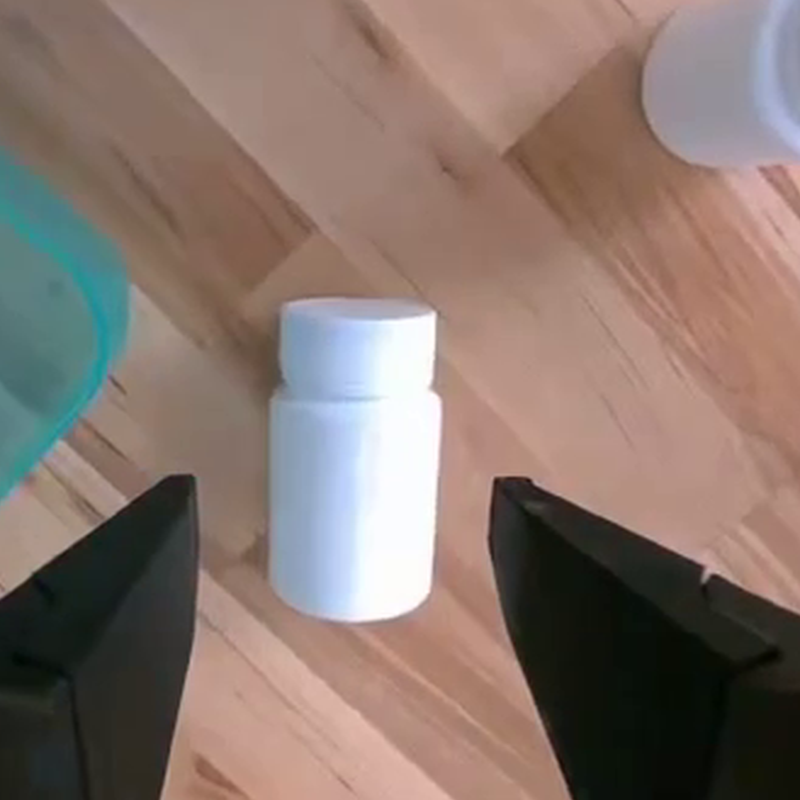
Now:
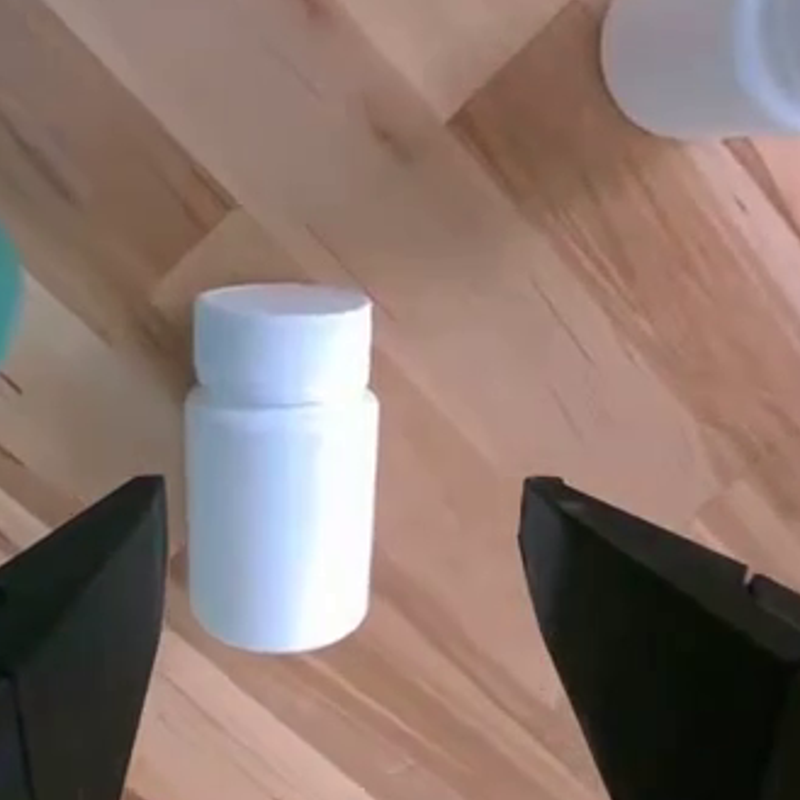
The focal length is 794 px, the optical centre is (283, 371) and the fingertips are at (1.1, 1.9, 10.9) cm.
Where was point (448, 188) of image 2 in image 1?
[504, 213]
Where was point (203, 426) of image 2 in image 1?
[284, 419]
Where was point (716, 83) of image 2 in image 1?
[740, 117]
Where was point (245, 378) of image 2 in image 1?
[323, 375]
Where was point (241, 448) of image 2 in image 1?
[318, 437]
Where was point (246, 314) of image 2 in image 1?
[325, 320]
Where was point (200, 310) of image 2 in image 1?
[285, 316]
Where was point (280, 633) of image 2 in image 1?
[350, 616]
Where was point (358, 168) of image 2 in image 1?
[424, 196]
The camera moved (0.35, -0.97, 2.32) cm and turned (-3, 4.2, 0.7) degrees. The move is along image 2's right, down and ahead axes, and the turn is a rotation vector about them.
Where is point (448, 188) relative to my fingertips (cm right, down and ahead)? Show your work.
Match in image 1: (504, 213)
Lens distortion: small
Without the rotation = (504, 213) rotated by (3, -4.2, -0.7) degrees = (442, 170)
Parallax in y = 170 - 188 = -18 px
Pixels from centre = 170 - 371 = -201 px
Depth = (focal length * move down - pixels from centre * move ahead) / parallax = (794 * (-0.97) - (-201) * 2.32) / (-18) = (-770.18 - (-466.32)) / (-18) = -303.86 / (-18) = 16.9 cm
Right of the camera = (x - centre x) * depth / focal length = (448 - 283) * 16.9 / 794 = 3.5 cm
Down from the camera = (y - centre y) * depth / focal length = (188 - 371) * 16.9 / 794 = -3.9 cm
Offset = (right, down, depth) - fingertips = (3.5, -3.9, 16.9) - (1.1, 1.9, 10.9) = (2.4, -5.8, 6.0) cm
Between the fingers? no
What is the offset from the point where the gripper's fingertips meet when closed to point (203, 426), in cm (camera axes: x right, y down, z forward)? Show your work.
Match in image 1: (284, 419)
Lens distortion: small
Without the rotation = (284, 419) rotated by (3, -4.2, -0.7) degrees = (226, 378)
Parallax in y = 378 - 426 = -48 px
Pixels from centre = 378 - 371 = 7 px
Depth = (focal length * move down - pixels from centre * move ahead) / parallax = (794 * (-0.97) - 7 * 2.32) / (-48) = (-770.18 - 16.24) / (-48) = -786.42 / (-48) = 16.4 cm
Right of the camera = (x - centre x) * depth / focal length = (203 - 283) * 16.4 / 794 = -1.7 cm
Down from the camera = (y - centre y) * depth / focal length = (426 - 371) * 16.4 / 794 = 1.1 cm
Offset = (right, down, depth) - fingertips = (-1.7, 1.1, 16.4) - (1.1, 1.9, 10.9) = (-2.8, -0.8, 5.5) cm
Between the fingers? no
